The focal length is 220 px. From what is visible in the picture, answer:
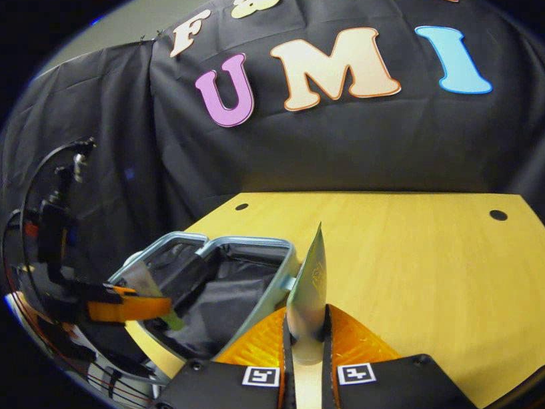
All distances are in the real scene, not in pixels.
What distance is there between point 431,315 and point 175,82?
125.3 cm

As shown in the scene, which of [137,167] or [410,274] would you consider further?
[137,167]

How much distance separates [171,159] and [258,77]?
64.7 centimetres

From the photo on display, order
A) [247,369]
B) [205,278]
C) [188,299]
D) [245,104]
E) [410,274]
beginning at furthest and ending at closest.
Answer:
[245,104]
[205,278]
[188,299]
[410,274]
[247,369]

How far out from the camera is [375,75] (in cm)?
46.3

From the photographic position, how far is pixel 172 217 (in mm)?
1074

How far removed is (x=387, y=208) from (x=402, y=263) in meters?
0.24

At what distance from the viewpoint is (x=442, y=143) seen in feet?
1.50

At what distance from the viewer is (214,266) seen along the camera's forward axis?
0.48 m

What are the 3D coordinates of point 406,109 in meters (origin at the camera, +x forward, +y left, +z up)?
(0.470, -0.371, 0.325)

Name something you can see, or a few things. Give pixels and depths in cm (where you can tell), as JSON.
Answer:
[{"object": "flat tube", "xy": [311, 283]}, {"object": "suitcase", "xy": [242, 241], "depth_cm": 45.9}]

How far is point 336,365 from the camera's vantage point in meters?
0.06

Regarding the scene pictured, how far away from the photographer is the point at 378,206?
0.56 m

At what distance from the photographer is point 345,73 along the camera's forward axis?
50.1 centimetres

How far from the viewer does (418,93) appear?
42.5 cm

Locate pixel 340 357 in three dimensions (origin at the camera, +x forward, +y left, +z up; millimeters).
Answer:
(69, -27, -79)

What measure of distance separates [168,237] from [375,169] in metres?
0.69

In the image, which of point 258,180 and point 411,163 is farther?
point 258,180
